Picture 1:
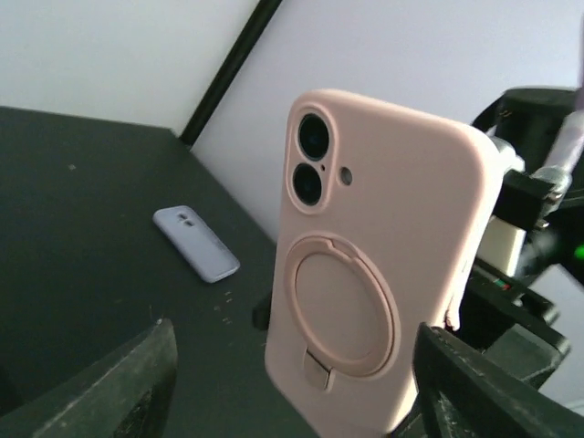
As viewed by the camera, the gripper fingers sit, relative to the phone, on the left.
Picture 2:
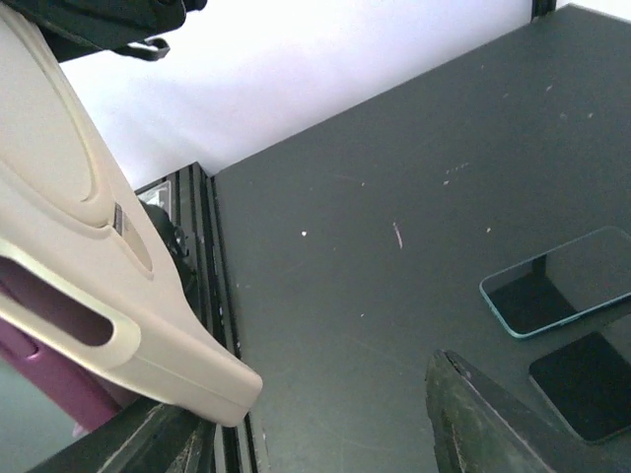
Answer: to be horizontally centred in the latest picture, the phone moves left.
